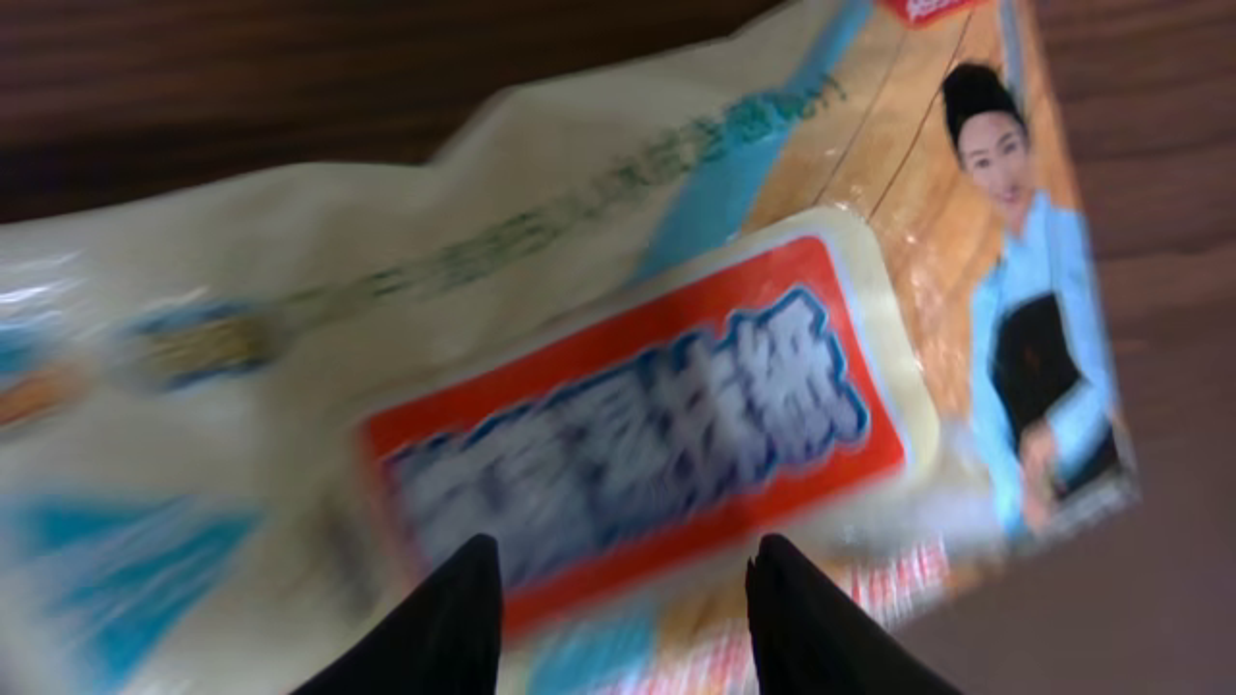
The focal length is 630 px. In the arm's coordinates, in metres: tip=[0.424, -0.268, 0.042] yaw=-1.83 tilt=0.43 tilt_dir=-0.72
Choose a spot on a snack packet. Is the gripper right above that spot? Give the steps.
Snack packet: pixel (638, 387)
Spot straight below the gripper: (606, 550)
Offset right in the picture ≈ 0.005 m
Offset up in the picture ≈ 0.026 m
Picture right, in the arm's axes = (cos(yaw), sin(yaw)) = (cos(-1.83), sin(-1.83)) = (-0.256, -0.967)
Picture up, in the arm's axes = (-sin(yaw), cos(yaw)) = (0.967, -0.256)
Move = offset right × picture right + offset up × picture up = 0.005 × (-0.256, -0.967) + 0.026 × (0.967, -0.256) = (0.024, -0.011) m
Goal = tip + move = (0.424, -0.268) + (0.024, -0.011) = (0.448, -0.279) m
Distance to move = √(0.024² + (-0.011)²) = 0.026 m
Lined up (within 0.02 m)? 0.026 ≥ 0.02, so no
